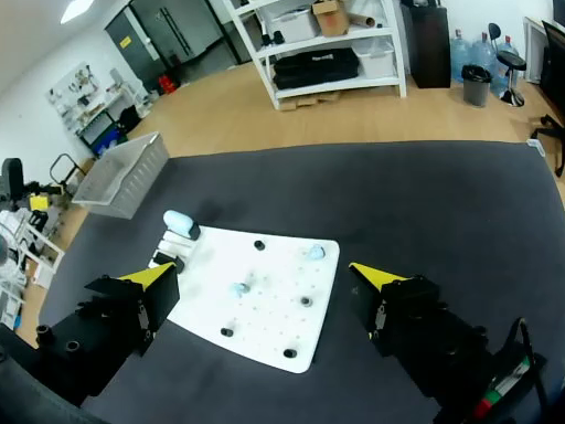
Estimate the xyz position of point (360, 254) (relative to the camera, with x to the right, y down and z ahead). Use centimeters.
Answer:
(9.2, 5.2, 26.4)

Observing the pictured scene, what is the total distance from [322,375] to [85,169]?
4.462 metres

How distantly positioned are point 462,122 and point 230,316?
174.9 cm

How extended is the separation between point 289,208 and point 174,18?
424.6cm

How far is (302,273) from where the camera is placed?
0.271 m

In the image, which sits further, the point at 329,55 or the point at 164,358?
the point at 329,55

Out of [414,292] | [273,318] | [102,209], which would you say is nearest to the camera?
[414,292]

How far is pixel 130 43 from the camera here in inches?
116.37

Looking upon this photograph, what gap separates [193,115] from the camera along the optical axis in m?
2.623

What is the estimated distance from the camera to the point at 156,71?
3.495 m

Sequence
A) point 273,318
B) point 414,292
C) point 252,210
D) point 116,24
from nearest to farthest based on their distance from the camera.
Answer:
point 414,292 < point 273,318 < point 252,210 < point 116,24

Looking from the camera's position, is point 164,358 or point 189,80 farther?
point 189,80

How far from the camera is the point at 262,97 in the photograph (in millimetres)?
2235

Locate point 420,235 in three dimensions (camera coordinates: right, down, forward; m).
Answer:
(0.166, 0.033, 0.246)

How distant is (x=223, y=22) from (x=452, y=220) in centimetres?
392.2

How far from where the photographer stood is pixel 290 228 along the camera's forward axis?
1.049 ft

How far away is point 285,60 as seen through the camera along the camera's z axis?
174.7 cm

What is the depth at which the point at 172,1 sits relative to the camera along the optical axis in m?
2.279

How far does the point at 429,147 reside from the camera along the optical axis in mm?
310

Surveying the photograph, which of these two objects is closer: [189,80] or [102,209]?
[102,209]

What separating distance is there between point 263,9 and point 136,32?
3268 millimetres

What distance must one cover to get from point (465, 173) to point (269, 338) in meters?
0.338

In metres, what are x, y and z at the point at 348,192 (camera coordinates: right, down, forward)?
(0.093, -0.026, 0.320)
